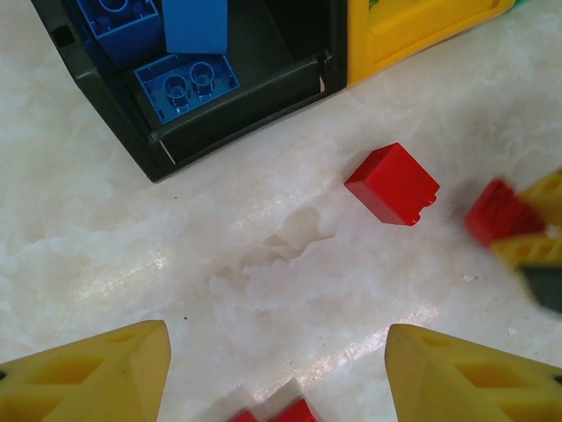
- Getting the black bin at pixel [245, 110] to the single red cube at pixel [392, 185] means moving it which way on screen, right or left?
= right
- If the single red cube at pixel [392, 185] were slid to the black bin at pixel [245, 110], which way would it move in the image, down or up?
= up
